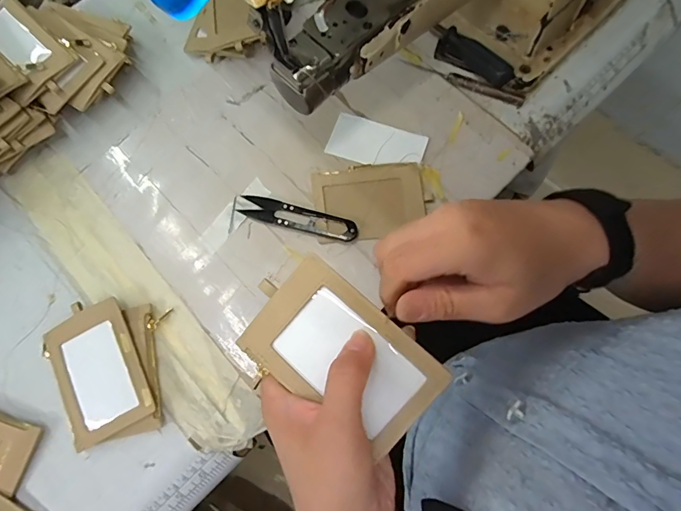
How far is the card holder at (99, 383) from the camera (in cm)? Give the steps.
Endpoints: (75, 304), (120, 435)
True size ≈ 12.0 cm
Size in the image = √((120 − 75)² + (435 − 304)²) = 139 px
Focal length ≈ 420 px
Distance from the camera = focal length × true size ÷ size in the image = 420 × 12.0 ÷ 139 = 36.3 cm
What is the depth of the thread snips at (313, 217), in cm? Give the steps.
Endpoints: (236, 208), (356, 238)
True size ≈ 12.2 cm
Size in the image = √((356 − 236)² + (238 − 208)²) = 124 px
Distance from the camera = focal length × true size ÷ size in the image = 420 × 12.2 ÷ 124 = 41.3 cm
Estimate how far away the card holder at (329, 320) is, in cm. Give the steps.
Endpoints: (270, 297), (414, 422)
True size ≈ 11.3 cm
Size in the image = √((414 − 270)² + (422 − 297)²) = 191 px
Distance from the camera = focal length × true size ÷ size in the image = 420 × 11.3 ÷ 191 = 24.8 cm
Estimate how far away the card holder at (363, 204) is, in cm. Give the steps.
Endpoints: (313, 198), (424, 198)
True size ≈ 11.2 cm
Size in the image = 424 − 313 = 111 px
Distance from the camera = focal length × true size ÷ size in the image = 420 × 11.2 ÷ 111 = 42.4 cm
